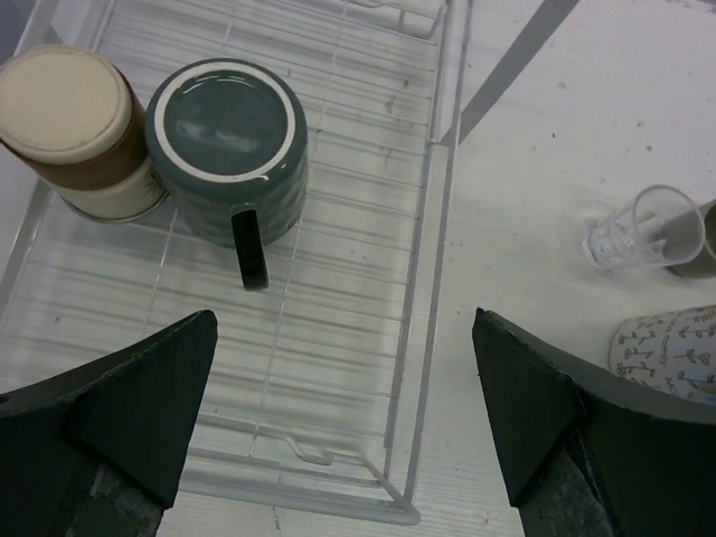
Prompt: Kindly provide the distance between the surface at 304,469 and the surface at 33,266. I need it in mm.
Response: 250 millimeters

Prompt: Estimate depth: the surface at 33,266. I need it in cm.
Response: 31.8 centimeters

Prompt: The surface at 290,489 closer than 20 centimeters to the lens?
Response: no

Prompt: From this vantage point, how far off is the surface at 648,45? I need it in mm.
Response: 472 millimeters

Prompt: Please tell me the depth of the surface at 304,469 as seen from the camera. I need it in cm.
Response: 31.7 centimeters

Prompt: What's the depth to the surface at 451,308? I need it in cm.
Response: 36.5 centimeters

